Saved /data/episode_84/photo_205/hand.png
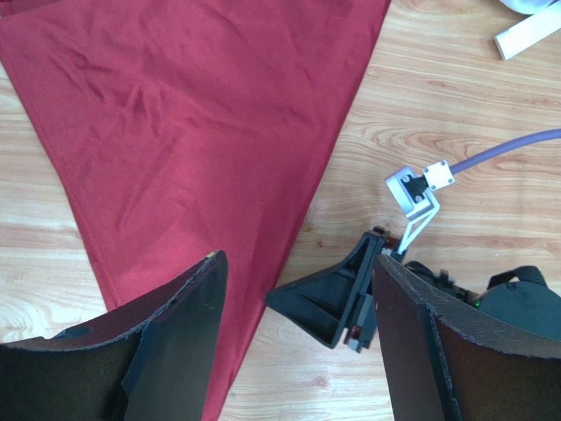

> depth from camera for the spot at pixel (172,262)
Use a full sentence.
The spot at pixel (172,262) has a depth from the camera of 36.0cm.
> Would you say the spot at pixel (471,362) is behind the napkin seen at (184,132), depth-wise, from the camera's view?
No.
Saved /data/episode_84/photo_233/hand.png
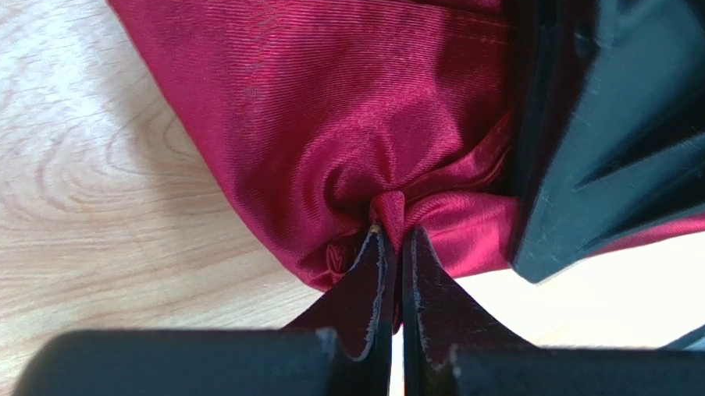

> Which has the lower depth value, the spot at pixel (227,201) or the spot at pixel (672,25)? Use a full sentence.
Out of the spot at pixel (227,201) and the spot at pixel (672,25), closest to the camera is the spot at pixel (672,25).
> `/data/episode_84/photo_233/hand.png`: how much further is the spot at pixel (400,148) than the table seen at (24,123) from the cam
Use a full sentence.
Along the optical axis, the spot at pixel (400,148) is offset behind the table seen at (24,123) by 2.1cm.
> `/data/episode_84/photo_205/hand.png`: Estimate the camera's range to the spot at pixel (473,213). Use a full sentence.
Looking through the camera, the spot at pixel (473,213) is about 42.6cm away.
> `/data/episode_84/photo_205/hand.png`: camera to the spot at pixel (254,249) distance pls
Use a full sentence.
The range from the camera to the spot at pixel (254,249) is 37.4cm.
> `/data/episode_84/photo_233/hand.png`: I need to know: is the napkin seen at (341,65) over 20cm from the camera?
No.
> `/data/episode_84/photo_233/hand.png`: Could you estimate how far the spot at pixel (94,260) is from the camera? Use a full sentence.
The camera is separated from the spot at pixel (94,260) by 13.8cm.
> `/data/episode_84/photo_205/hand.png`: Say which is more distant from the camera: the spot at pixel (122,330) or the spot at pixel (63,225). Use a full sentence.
Of the spot at pixel (122,330) and the spot at pixel (63,225), the one sitting further away is the spot at pixel (63,225).
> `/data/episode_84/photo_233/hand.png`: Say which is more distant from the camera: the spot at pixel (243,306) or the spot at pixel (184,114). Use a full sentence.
Between the spot at pixel (243,306) and the spot at pixel (184,114), the more distant from the lens is the spot at pixel (243,306).
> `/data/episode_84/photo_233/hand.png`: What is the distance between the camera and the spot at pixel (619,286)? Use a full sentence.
The spot at pixel (619,286) appears at a camera distance of 20.9cm.
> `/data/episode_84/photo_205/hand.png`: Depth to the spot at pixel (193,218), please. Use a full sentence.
The camera sees the spot at pixel (193,218) at a depth of 36.5cm.
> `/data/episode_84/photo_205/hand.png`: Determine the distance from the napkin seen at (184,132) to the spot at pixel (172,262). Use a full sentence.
The napkin seen at (184,132) and the spot at pixel (172,262) are 12.4cm apart.
